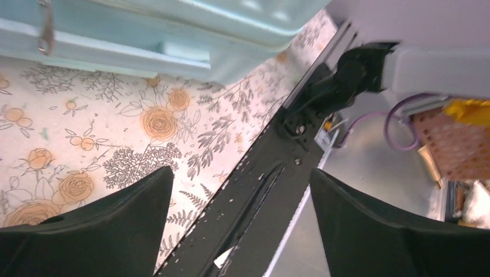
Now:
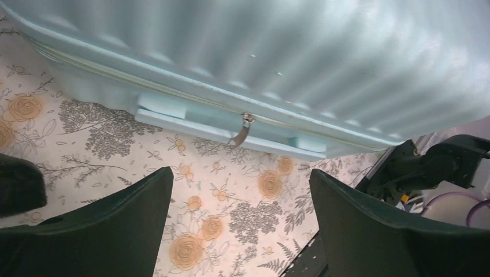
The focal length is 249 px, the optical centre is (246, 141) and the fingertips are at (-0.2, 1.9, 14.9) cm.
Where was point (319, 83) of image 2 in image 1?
out of view
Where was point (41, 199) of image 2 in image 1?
out of view
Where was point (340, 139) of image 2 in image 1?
[216, 32]
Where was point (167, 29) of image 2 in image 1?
out of view
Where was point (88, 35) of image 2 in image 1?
out of view
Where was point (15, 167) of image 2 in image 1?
out of view
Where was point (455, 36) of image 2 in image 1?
out of view
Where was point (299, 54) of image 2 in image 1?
out of view
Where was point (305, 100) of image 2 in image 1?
out of view
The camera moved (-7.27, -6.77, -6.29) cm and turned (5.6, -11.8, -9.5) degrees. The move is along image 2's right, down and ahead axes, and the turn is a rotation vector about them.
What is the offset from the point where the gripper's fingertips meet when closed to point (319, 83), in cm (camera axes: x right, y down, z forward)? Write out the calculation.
In image 1: out of view, so can't triangulate
Depth by eye: about 18.8 cm
Right of the camera = (x - centre x) * depth / focal length = (319 - 246) * 18.8 / 249 = 5.5 cm
Down from the camera = (y - centre y) * depth / focal length = (83 - 141) * 18.8 / 249 = -4.4 cm
From the fingertips = (right, down, depth) - fingertips = (5.5, -4.4, 18.8) - (-0.2, 1.9, 14.9) = (5.7, -6.3, 3.9) cm
Would closing now pinch that exact spot? no
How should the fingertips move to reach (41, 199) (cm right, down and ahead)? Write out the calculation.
In image 1: out of view, so can't triangulate
Depth by eye: about 24.5 cm
Right of the camera: about -20.5 cm
Down from the camera: about 5.8 cm
From the fingertips = (right, down, depth) - fingertips = (-20.5, 5.8, 24.5) - (-0.2, 1.9, 14.9) = (-20.3, 3.9, 9.6) cm
Would closing now pinch that exact spot? no
